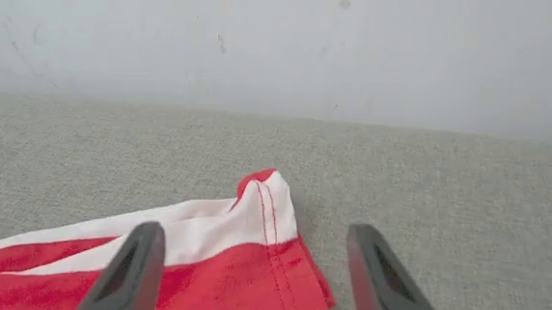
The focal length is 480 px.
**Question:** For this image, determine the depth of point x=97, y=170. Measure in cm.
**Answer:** About 31.8cm

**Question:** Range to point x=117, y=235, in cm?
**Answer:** About 25.3cm

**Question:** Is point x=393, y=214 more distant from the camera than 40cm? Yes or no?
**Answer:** No

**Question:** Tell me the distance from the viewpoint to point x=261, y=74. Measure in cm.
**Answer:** About 50.9cm

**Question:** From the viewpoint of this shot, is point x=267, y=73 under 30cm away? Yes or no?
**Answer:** No

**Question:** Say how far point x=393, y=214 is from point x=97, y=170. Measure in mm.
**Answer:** About 194mm

